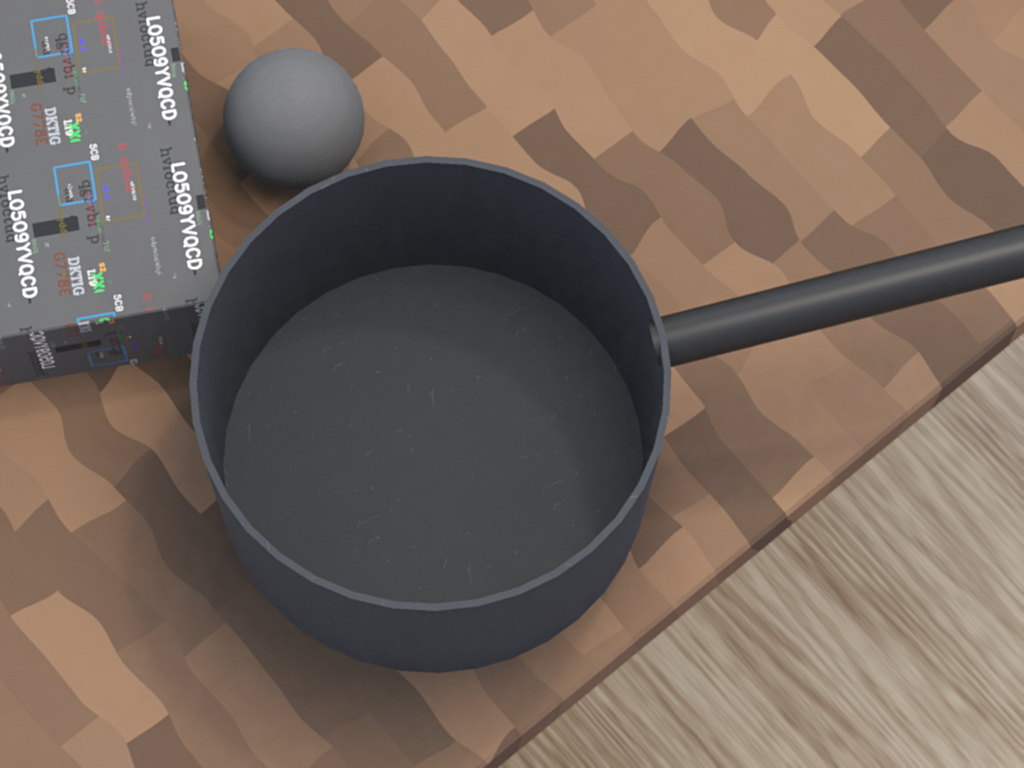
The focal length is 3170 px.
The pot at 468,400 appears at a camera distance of 143 cm.
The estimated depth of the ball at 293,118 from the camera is 141 cm.
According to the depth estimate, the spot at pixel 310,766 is 138 cm from the camera.
